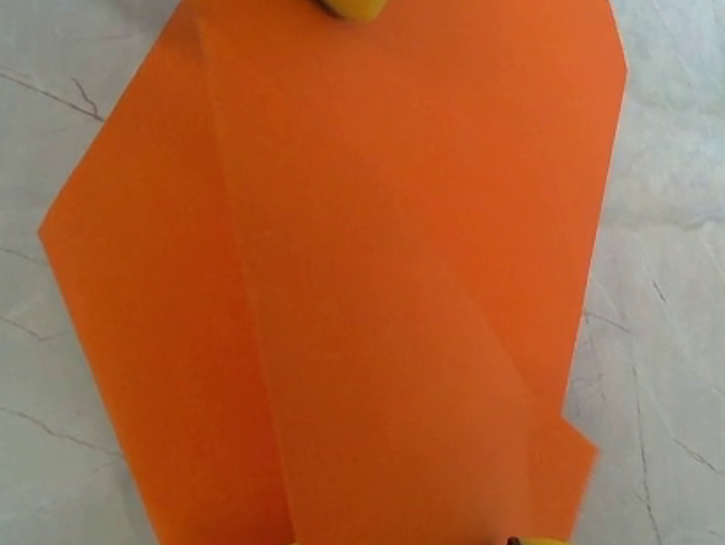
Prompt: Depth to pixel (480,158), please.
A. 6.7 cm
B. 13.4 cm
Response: B

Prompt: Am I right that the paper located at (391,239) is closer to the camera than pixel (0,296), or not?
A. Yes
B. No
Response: A

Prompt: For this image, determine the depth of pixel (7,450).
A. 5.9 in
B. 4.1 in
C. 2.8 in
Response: B

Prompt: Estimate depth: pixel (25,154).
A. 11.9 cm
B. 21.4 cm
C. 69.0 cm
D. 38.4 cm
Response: A

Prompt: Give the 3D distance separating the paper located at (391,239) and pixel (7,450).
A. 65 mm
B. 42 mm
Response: A

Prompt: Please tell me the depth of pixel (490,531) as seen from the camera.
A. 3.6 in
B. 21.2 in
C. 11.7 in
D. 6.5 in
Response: A

